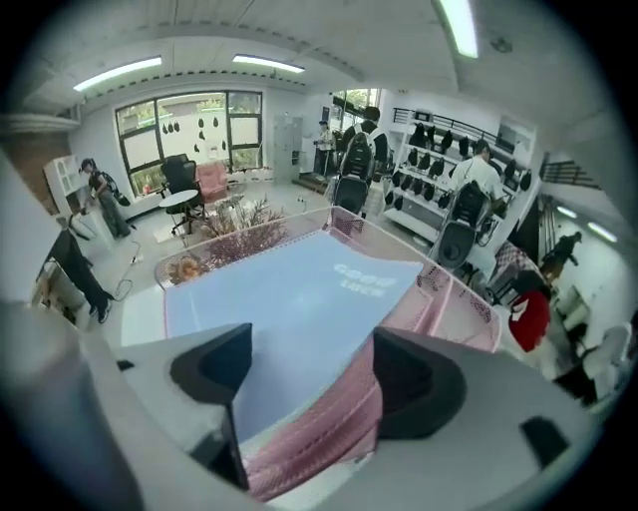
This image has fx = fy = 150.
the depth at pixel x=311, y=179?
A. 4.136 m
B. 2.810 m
A

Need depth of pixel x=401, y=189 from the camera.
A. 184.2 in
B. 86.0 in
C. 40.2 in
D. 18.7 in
B

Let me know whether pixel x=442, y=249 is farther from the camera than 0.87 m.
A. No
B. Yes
B

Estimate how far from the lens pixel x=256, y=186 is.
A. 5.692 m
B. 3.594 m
B

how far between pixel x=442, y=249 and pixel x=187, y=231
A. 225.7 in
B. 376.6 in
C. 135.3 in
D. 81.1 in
C

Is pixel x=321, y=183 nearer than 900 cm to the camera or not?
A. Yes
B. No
A

